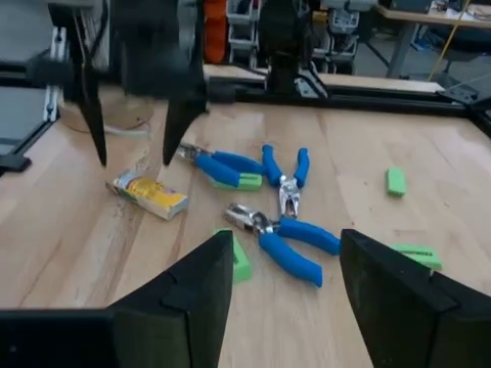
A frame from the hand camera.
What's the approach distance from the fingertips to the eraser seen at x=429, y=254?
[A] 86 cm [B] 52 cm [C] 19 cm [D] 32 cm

[C] 19 cm

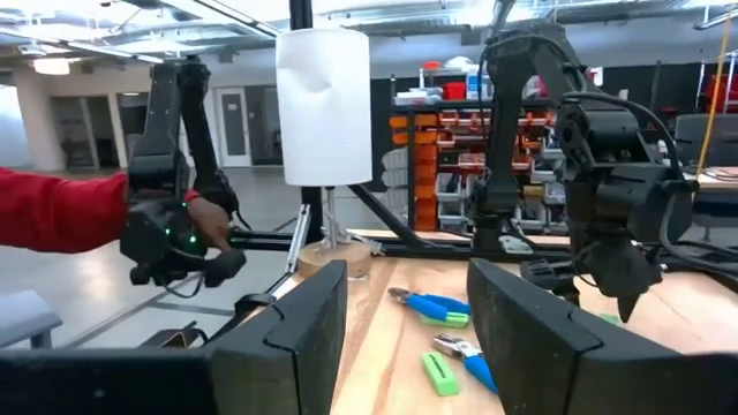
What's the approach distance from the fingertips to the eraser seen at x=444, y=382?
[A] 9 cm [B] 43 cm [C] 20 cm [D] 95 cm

[C] 20 cm

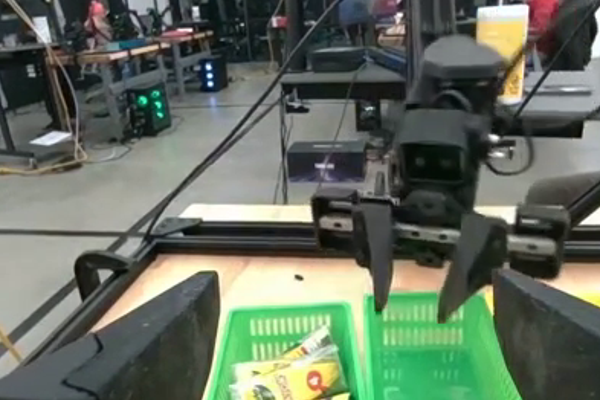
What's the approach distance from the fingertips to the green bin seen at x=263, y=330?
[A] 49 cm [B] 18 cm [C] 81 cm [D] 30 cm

[D] 30 cm

